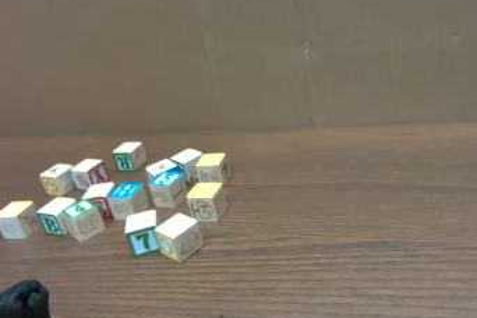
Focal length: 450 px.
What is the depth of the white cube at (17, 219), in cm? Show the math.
Actual span ~ 4.1 cm
Edge pixels: (10, 204), (26, 237)
Span in the image = sqrt((26 - 10)**2 + (237 - 204)**2) = 37 px
Distance from the camera = focal length * actual span / span in the image = 450 * 4.1 / 37 = 49.9 cm
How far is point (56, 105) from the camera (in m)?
0.815
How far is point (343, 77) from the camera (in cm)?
61.5
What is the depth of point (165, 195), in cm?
50.5
